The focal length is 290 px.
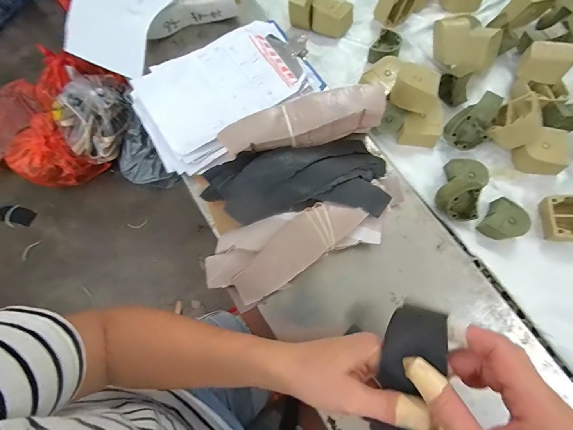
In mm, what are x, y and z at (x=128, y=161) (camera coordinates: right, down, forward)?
(-593, -201, 1082)

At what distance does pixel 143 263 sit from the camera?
3.600ft

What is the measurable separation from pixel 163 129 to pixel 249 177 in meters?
0.149

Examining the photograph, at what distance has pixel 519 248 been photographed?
354 mm

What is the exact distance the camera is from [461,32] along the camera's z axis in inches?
15.16

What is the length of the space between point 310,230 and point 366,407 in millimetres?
165

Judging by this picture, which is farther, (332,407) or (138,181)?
(138,181)

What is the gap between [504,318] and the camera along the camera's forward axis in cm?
31.8

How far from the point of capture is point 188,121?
374mm

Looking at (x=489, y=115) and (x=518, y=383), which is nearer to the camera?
(x=518, y=383)

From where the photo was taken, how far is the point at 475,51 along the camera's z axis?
39.3 centimetres

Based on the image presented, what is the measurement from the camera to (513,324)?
0.318m

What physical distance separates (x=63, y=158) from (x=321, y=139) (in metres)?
1.051

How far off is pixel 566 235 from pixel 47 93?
1.615m

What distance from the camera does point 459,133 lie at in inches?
14.91

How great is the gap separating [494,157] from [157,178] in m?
1.042

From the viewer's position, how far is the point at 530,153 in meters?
0.360

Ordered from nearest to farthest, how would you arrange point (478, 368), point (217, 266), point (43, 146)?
point (478, 368)
point (217, 266)
point (43, 146)

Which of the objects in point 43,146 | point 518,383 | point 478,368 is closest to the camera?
point 518,383

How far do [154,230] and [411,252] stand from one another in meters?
1.022

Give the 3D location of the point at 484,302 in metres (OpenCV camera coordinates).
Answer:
(0.220, 0.097, 0.322)

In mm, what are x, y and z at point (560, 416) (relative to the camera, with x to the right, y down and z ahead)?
(140, 103, 148)

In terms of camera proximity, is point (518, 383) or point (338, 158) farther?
point (338, 158)
